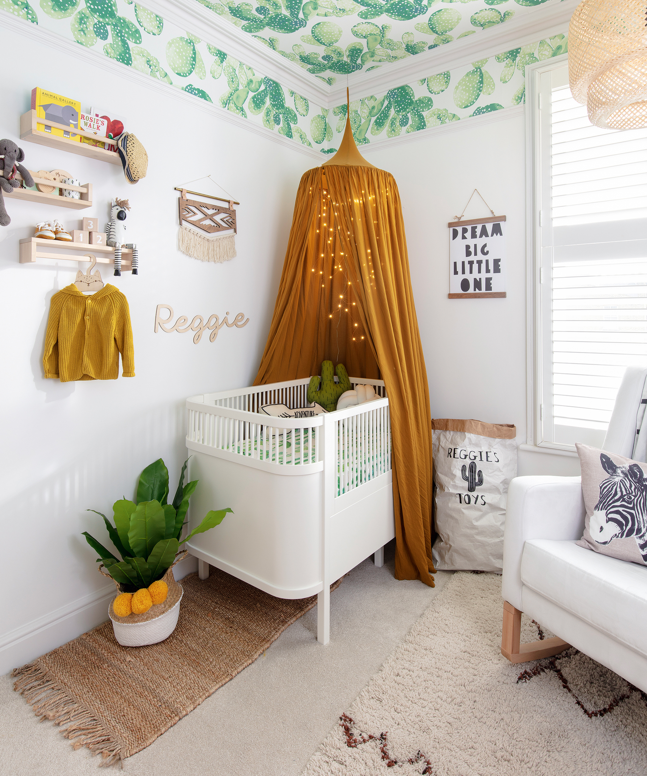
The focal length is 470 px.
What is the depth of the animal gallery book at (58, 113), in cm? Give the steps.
Edges: (33, 89), (79, 140)
Real size ≈ 24.9 cm
Size in pixels = √((79 - 33)² + (140 - 89)²) = 69 px
Depth = focal length · real size / size in pixels = 470 · 24.9 / 69 = 169.6 cm
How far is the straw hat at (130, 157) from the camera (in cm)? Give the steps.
Edges: (123, 132), (137, 181)
Real size ≈ 20.8 cm
Size in pixels = √((137 - 123)² + (181 - 132)²) = 51 px
Depth = focal length · real size / size in pixels = 470 · 20.8 / 51 = 191.7 cm
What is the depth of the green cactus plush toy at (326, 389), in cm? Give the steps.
Edges: (342, 364), (314, 402)
Real size ≈ 27.3 cm
Size in pixels = √((342 - 314)² + (402 - 364)²) = 47 px
Depth = focal length · real size / size in pixels = 470 · 27.3 / 47 = 273.0 cm
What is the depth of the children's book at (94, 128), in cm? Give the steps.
Edges: (97, 115), (97, 146)
Real size ≈ 12.0 cm
Size in pixels = 146 - 115 = 31 px
Depth = focal length · real size / size in pixels = 470 · 12.0 / 31 = 181.9 cm
